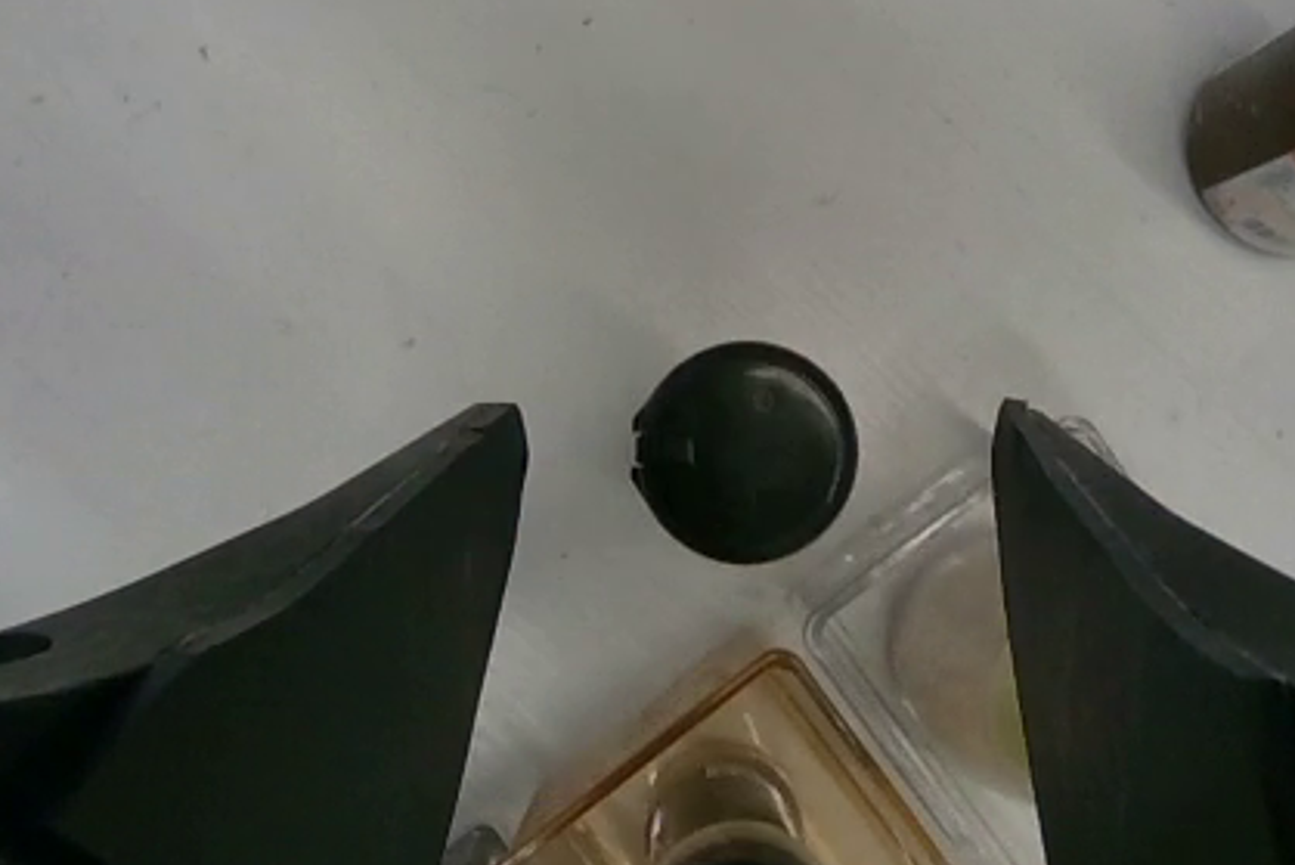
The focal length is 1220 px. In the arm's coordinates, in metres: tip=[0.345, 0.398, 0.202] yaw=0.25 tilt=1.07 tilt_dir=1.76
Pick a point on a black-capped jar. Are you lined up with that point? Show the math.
Black-capped jar: pixel (745, 454)
Spot straight below the gripper: (723, 458)
Gap right in the picture ≈ 0.004 m
Gap up in the picture ≈ 0.001 m
Picture right, in the arm's axes = (cos(yaw), sin(yaw)) = (cos(0.25), sin(0.25)) = (0.969, 0.247)
Picture up, in the arm's axes = (-sin(yaw), cos(yaw)) = (-0.247, 0.969)
Move = gap right · picture right + gap up · picture up = 0.004 · (0.969, 0.247) + 0.001 · (-0.247, 0.969) = (0.004, 0.002) m
Goal = tip + move = (0.345, 0.398) + (0.004, 0.002) = (0.349, 0.400) m
Length of the move = √(0.004² + 0.002²) = 0.004 m
Lined up (within 0.02 m)? 0.004 < 0.02, so yes
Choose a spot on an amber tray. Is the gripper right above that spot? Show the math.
Amber tray: pixel (574, 854)
Spot straight below the gripper: (723, 458)
Gap right in the picture ≈ -0.027 m
Gap up in the picture ≈ -0.081 m
Picture right, in the arm's axes = (cos(yaw), sin(yaw)) = (cos(0.25), sin(0.25)) = (0.969, 0.247)
Picture up, in the arm's axes = (-sin(yaw), cos(yaw)) = (-0.247, 0.969)
Move = gap right · picture right + gap up · picture up = -0.027 · (0.969, 0.247) + (-0.081) · (-0.247, 0.969) = (-0.006, -0.085) m
Goal = tip + move = (0.345, 0.398) + (-0.006, -0.085) = (0.339, 0.313) m
Length of the move = √((-0.006)² + (-0.085)²) = 0.085 m
Lined up (within 0.02 m)? 0.085 ≥ 0.02, so no
